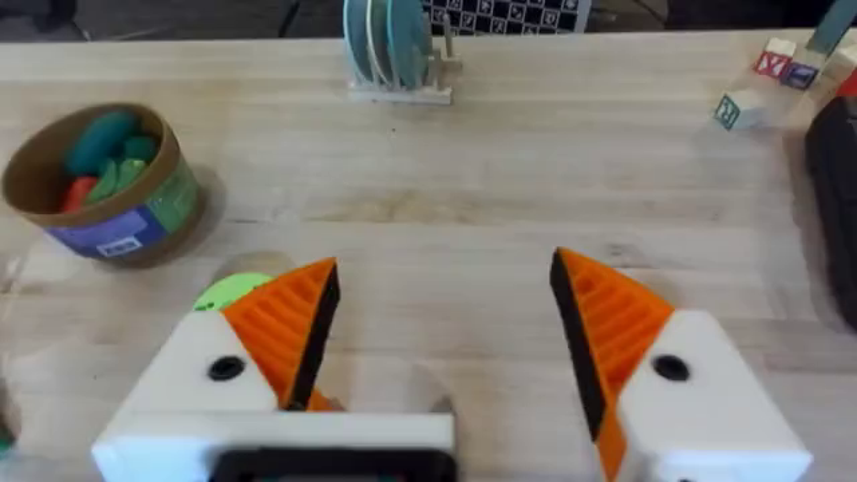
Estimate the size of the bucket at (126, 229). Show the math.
Real span ≈ 15.5 cm
Opposite edges: (64, 117), (138, 264)
Span in pixels = √((138 − 64)² + (264 − 117)²) = 165 px
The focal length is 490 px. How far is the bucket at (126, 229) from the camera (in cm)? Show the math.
Distance = focal length × real span / span in pixels = 490 × 15.5 / 165 = 46.0 cm
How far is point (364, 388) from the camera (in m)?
0.393
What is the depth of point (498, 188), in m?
0.503
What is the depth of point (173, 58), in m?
0.677
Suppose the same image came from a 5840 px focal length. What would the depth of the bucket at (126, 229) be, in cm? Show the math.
Distance = focal length × real span / span in pixels = 5840 × 15.5 / 165 = 548.6 cm
